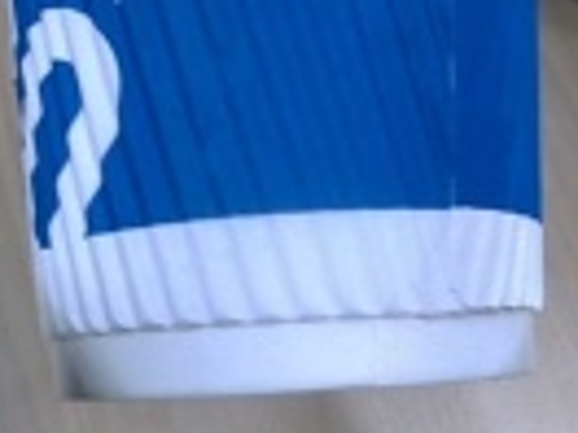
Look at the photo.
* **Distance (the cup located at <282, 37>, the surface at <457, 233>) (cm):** 2.5
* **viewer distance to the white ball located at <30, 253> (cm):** Not in this picture.
